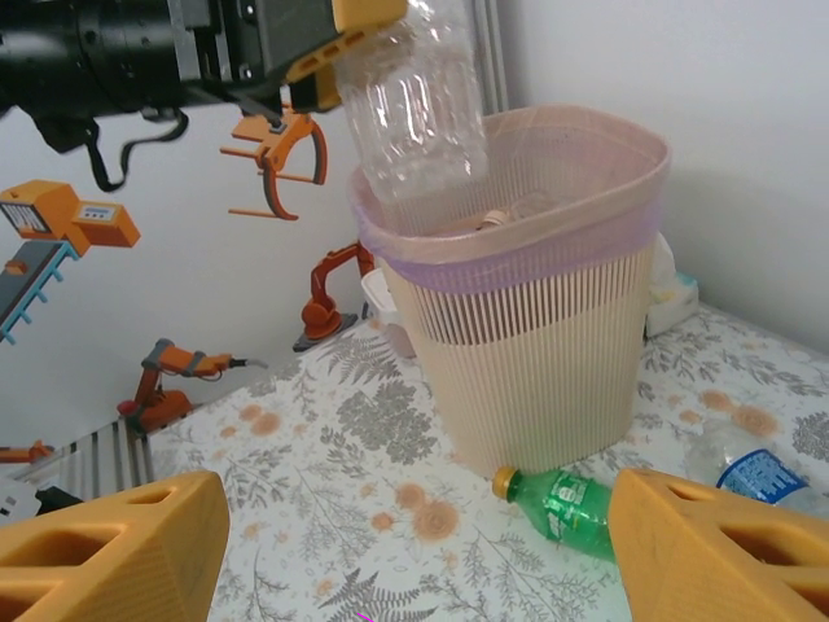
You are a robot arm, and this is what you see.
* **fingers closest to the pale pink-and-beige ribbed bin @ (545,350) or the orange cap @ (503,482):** The pale pink-and-beige ribbed bin.
